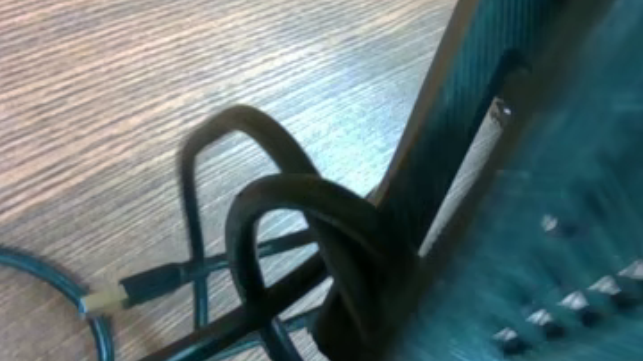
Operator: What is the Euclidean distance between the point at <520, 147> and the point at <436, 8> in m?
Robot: 0.335
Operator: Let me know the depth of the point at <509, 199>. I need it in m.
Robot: 0.068
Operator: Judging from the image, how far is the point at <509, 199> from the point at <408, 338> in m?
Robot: 0.021
